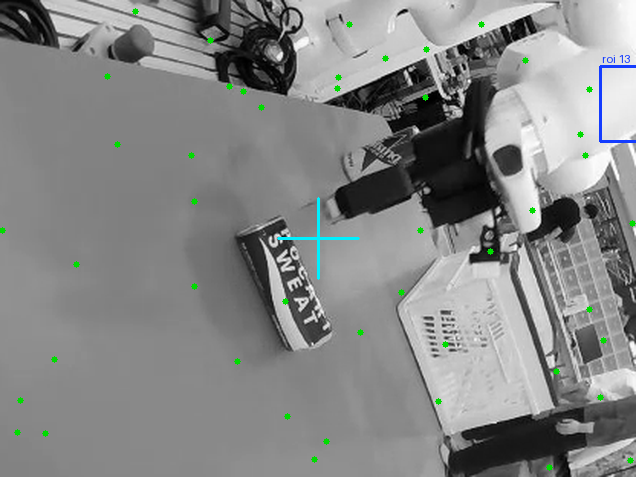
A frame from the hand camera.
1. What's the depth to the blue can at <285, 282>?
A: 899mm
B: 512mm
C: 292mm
B
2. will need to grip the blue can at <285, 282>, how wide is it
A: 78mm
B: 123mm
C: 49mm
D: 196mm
C
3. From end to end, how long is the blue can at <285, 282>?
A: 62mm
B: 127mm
B
